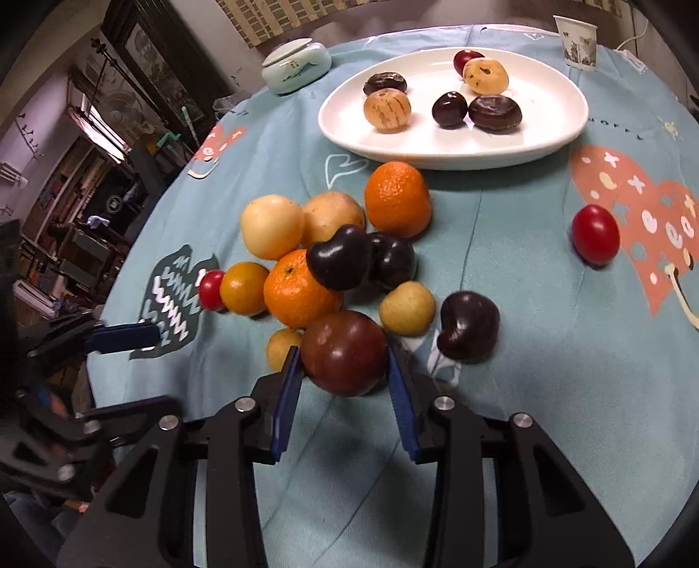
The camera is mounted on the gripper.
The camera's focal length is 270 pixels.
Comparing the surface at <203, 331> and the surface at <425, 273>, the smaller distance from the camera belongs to the surface at <425, 273>.
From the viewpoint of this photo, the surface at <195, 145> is 141.1 cm away.
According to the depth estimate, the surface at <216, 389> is 16.3 cm from the camera.
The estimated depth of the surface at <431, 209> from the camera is 14.5 cm.
